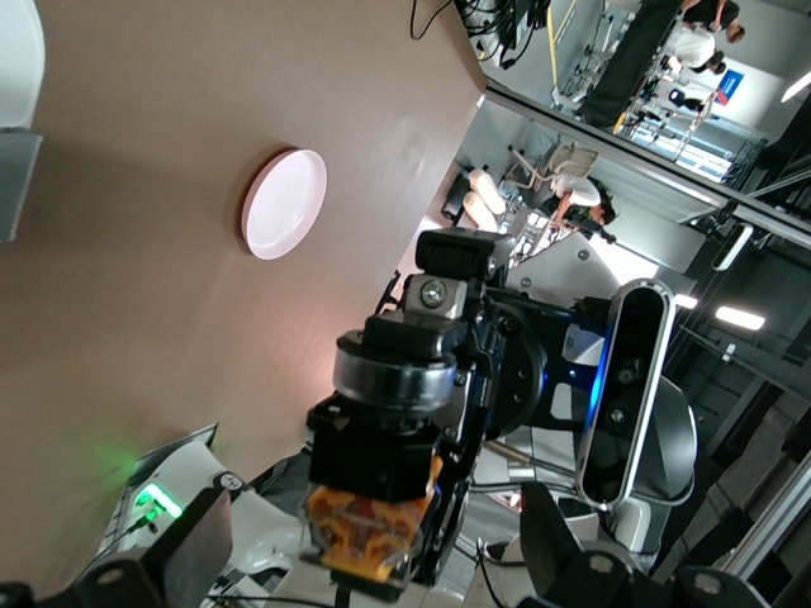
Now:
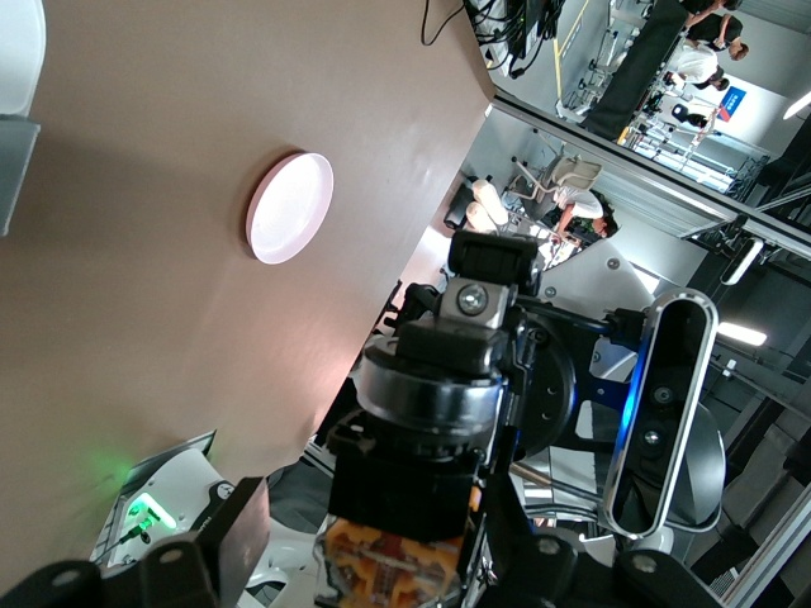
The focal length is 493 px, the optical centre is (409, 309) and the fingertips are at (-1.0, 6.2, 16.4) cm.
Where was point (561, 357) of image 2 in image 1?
[531, 344]
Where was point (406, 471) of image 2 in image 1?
[373, 442]
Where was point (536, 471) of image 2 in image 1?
[519, 452]
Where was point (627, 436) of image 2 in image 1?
[595, 414]
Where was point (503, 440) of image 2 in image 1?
[475, 419]
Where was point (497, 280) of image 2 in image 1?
[457, 275]
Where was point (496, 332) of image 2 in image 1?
[453, 322]
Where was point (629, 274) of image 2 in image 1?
[598, 264]
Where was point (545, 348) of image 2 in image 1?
[515, 336]
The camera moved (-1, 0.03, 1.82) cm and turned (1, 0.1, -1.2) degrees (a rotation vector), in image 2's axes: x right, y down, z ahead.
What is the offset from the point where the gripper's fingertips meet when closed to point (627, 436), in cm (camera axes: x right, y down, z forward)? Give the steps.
In image 1: (595, 414)
Lens distortion: small
Corrected for the turn = (595, 414) rotated by (-1, -0.1, 1.2) degrees = (592, 427)
Shift in x = 592 - 627 = -35 px
Pixels from centre = 592 - 409 = 183 px
Depth = (focal length * move right - pixels from centre * move ahead) / shift = (493 * (-1) - 183 * 1.82) / (-35) = (-493 - 333.06) / (-35) = -826.06 / (-35) = 23.6 cm
Right of the camera = (x - centre x) * depth / focal length = (627 - 409) * 23.6 / 493 = 10.4 cm
Down from the camera = (y - centre y) * depth / focal length = (436 - 309) * 23.6 / 493 = 6.1 cm
From the fingertips = (right, down, depth) - fingertips = (10.4, 6.1, 23.6) - (-1.0, 6.2, 16.4) = (11.4, -0.1, 7.2) cm
Between the fingers? no
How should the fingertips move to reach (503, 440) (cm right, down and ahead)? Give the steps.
In image 1: (475, 419)
Lens distortion: small
Corrected for the turn = (475, 419) rotated by (-1, -0.1, 1.2) degrees = (472, 429)
Shift in x = 472 - 503 = -31 px
Pixels from centre = 472 - 409 = 63 px
Depth = (focal length * move right - pixels from centre * move ahead) / shift = (493 * (-1) - 63 * 1.82) / (-31) = (-493 - 114.66) / (-31) = -607.66 / (-31) = 19.6 cm
Right of the camera = (x - centre x) * depth / focal length = (503 - 409) * 19.6 / 493 = 3.7 cm
Down from the camera = (y - centre y) * depth / focal length = (440 - 309) * 19.6 / 493 = 5.2 cm
From the fingertips = (right, down, depth) - fingertips = (3.7, 5.2, 19.6) - (-1.0, 6.2, 16.4) = (4.7, -1.0, 3.2) cm
Between the fingers? no
